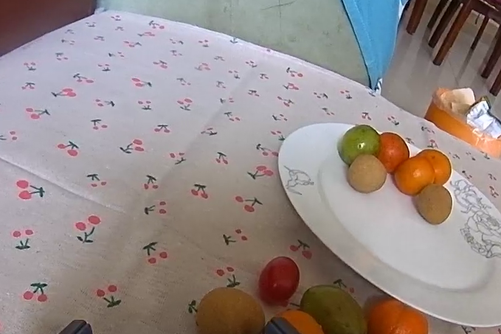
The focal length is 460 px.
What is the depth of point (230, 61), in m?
0.43
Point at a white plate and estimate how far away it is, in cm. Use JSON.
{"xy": [462, 269], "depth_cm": 26.3}
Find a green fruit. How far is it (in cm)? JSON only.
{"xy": [362, 140], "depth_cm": 30.8}
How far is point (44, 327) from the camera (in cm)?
18.7
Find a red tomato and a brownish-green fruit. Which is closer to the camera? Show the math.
Red tomato: at (280, 275), depth ≈ 21.8 cm
Brownish-green fruit: at (230, 319), depth ≈ 18.7 cm
Compare the depths: 18.7 < 21.8
Closer to the camera: brownish-green fruit
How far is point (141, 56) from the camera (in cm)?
39.3
